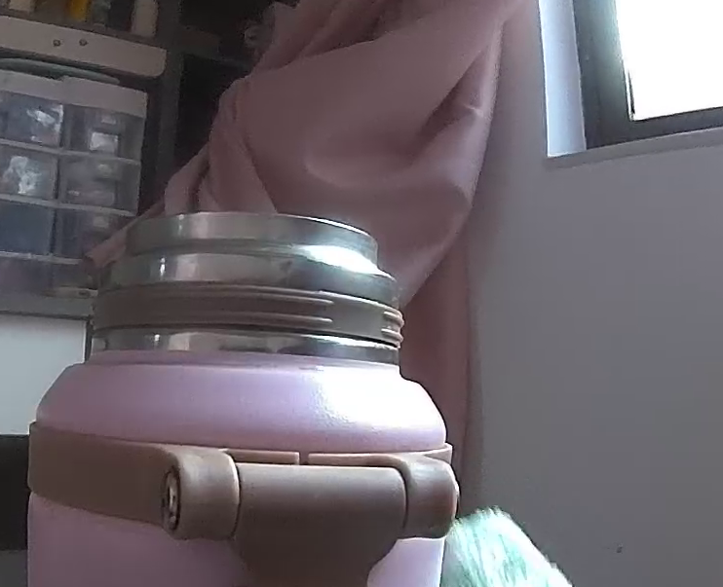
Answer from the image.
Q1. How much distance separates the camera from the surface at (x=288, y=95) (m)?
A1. Roughly 1.030 m from the viewpoint.

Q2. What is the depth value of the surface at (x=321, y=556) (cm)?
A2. Its depth is about 8.7 cm.

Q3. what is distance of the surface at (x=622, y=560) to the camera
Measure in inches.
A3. About 31.2 in.

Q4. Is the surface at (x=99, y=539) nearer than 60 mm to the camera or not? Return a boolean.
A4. false

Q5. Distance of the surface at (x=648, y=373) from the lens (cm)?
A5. About 80.4 cm.

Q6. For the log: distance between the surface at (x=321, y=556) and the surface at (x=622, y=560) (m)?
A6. About 0.820 m.

